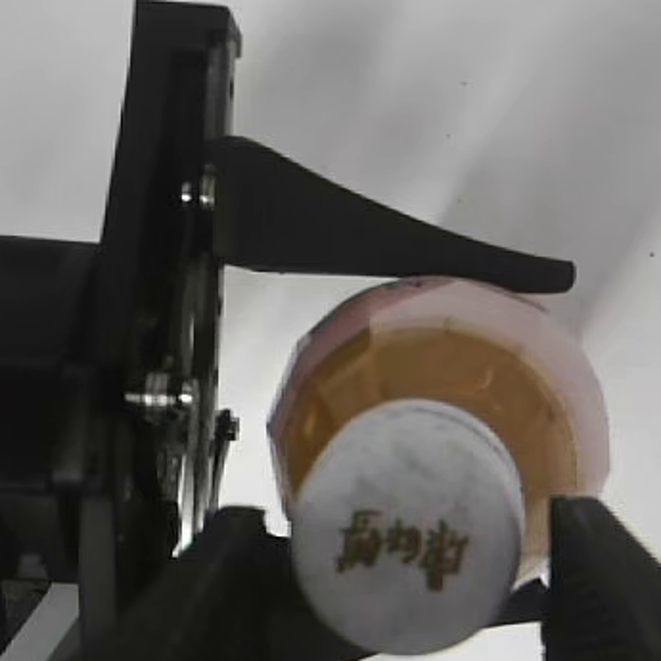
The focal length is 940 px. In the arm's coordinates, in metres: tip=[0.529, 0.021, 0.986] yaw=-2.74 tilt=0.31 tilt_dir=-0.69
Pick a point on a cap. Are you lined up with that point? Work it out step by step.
Cap: at (409, 550)
Where the gripper would land: (407, 572)
Offset right in the image ≈ 0.002 m
Offset up in the image ≈ 0.008 m
Image right, in the arm's axes = (cos(yaw), sin(yaw)) = (cos(-2.74), sin(-2.74)) = (-0.920, -0.391)
Image up, in the arm's axes = (-sin(yaw), cos(yaw)) = (0.391, -0.920)
Move = offset right × image right + offset up × image up = 0.002 × (-0.920, -0.391) + 0.008 × (0.391, -0.920) = (0.001, -0.008) m
Target = tip + move = (0.529, 0.021) + (0.001, -0.008) = (0.530, 0.013) m
Length of the move = √(0.001² + (-0.008)²) = 0.008 m
Lined up (within 0.02 m)? 0.008 < 0.02, so yes
